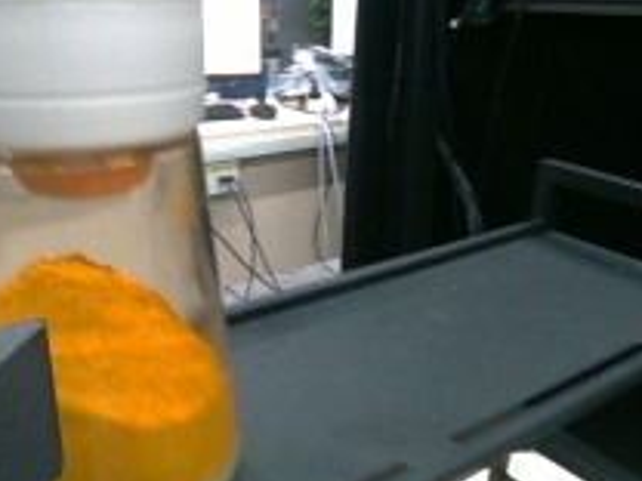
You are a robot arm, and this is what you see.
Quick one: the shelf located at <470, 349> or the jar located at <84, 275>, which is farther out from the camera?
shelf

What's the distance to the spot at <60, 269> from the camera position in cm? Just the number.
16.1

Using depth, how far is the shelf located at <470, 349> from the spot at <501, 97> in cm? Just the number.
115.4

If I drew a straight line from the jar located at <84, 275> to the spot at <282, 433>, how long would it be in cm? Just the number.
9.0

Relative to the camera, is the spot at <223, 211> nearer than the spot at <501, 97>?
nope

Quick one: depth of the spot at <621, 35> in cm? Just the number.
113.2

